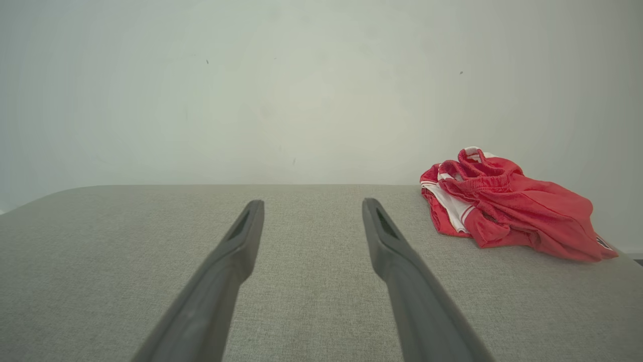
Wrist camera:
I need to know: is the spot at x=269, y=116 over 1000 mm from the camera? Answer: No.
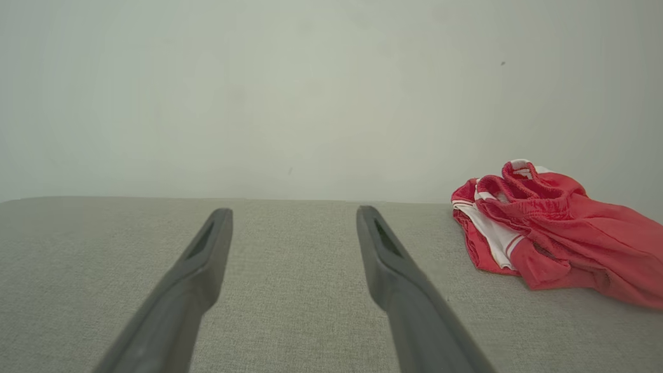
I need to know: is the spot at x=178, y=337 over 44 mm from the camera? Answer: Yes.
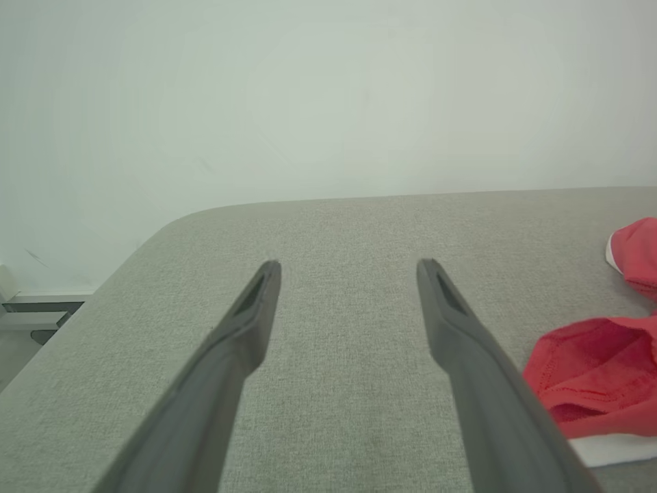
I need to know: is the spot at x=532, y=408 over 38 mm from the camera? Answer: Yes.
